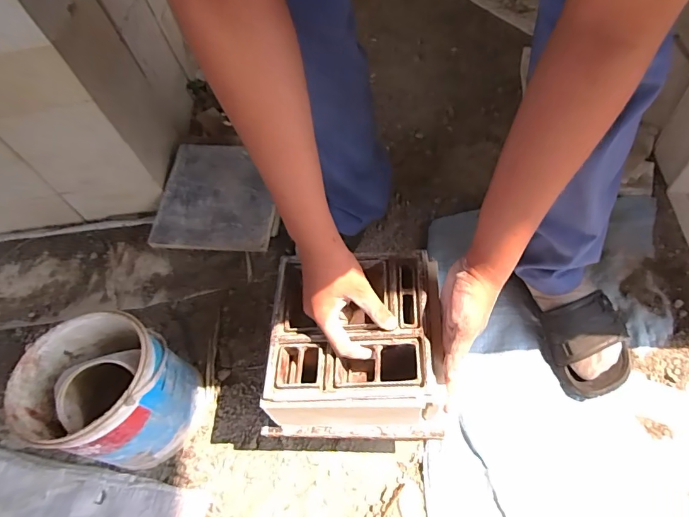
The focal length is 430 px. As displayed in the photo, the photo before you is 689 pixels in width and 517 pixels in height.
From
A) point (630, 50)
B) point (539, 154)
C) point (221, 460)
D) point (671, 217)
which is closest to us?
point (630, 50)

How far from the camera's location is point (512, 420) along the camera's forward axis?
62.5 centimetres

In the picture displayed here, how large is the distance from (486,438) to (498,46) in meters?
1.032

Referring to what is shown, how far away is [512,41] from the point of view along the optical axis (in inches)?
44.75

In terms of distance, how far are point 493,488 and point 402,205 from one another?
541 millimetres

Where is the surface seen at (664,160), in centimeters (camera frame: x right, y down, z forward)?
(62.0, -19.0, 76.7)

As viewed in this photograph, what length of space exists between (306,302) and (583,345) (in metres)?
0.431

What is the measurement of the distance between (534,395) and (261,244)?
1.796 feet

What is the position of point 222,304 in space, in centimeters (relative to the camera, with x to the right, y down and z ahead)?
(-22.9, 8.8, 83.7)

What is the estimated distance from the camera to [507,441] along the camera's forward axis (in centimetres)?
61.2

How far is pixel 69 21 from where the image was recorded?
746 mm

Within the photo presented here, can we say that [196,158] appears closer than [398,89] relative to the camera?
Yes

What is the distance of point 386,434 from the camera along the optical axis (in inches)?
21.68

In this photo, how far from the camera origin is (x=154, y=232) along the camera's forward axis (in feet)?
2.894

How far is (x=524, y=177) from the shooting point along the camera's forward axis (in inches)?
15.11

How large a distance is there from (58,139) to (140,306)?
33.1 centimetres

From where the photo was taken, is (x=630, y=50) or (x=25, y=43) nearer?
(x=630, y=50)

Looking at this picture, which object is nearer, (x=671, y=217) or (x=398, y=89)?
(x=671, y=217)

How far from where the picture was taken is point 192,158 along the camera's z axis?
0.976m

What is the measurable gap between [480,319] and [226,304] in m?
0.532

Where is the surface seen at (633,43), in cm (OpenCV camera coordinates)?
(20.6, -15.4, 28.5)

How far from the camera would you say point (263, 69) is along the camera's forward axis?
38.2cm

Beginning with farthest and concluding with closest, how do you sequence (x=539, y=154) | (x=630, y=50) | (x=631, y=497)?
(x=631, y=497), (x=539, y=154), (x=630, y=50)
